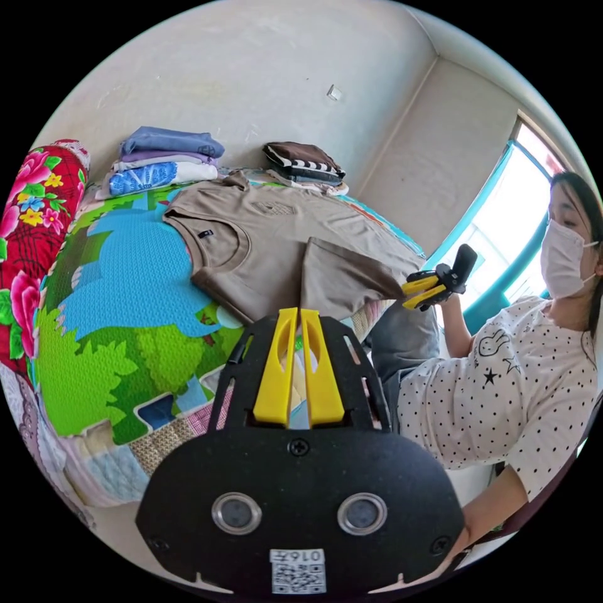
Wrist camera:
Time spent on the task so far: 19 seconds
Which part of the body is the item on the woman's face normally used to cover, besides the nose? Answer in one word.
Mouth
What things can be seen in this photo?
There is a spread-out brown shirt, two stacks of folded clothes, a red floral bundle, a colorful mat, two black and yellow grippers, a window and a woman wearing a mask.
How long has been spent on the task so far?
19 seconds
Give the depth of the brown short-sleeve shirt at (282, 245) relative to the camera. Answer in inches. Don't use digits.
Fourteen inches.
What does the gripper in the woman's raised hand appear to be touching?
It appears to be touching the sleeve of a brown shirt.
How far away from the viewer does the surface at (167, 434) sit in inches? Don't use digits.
Four inches.
